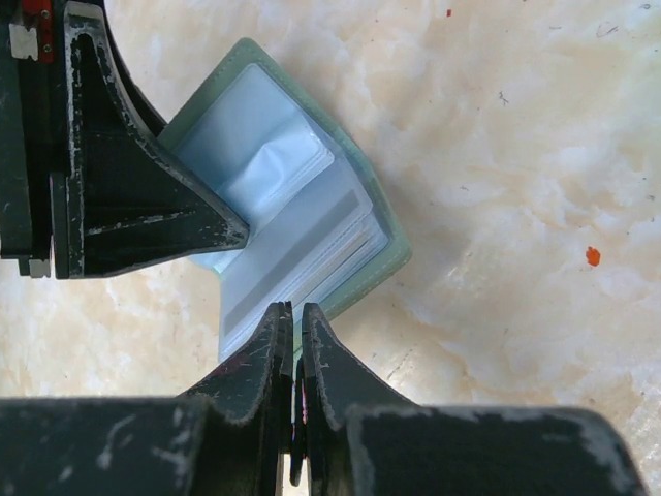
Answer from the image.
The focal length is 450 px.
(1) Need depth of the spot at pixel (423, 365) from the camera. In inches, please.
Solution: 7.9
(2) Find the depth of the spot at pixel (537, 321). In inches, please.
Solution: 7.1
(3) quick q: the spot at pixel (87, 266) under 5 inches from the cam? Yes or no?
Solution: No.
